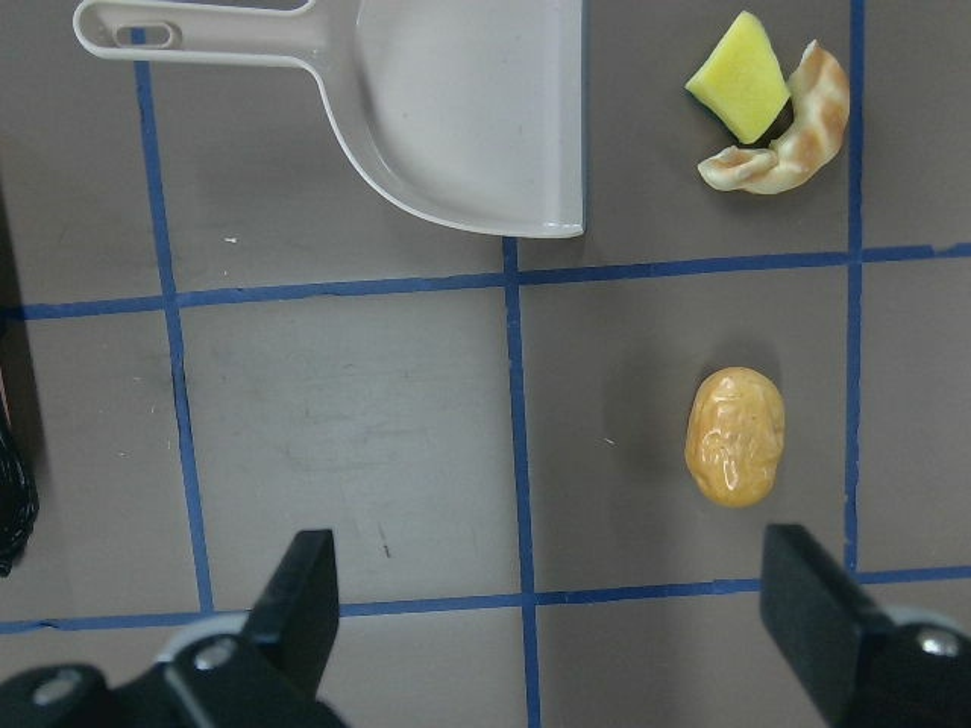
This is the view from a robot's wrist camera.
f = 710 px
The croissant sits 45.8 centimeters from the camera.
In the gripper frame, the vertical correction needed to align with the dustpan handle is 17.2 centimeters up.
The left-right offset of the croissant with respect to the end effector is 18.4 centimeters to the right.
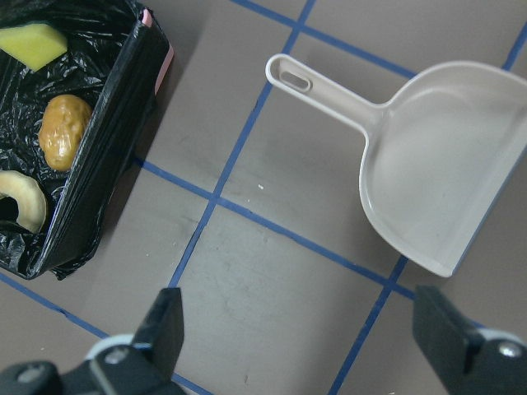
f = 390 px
The dustpan handle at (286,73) sits 43.8 centimeters from the camera.
In the gripper frame, the vertical correction needed to align with the dustpan handle is 11.8 centimeters up.
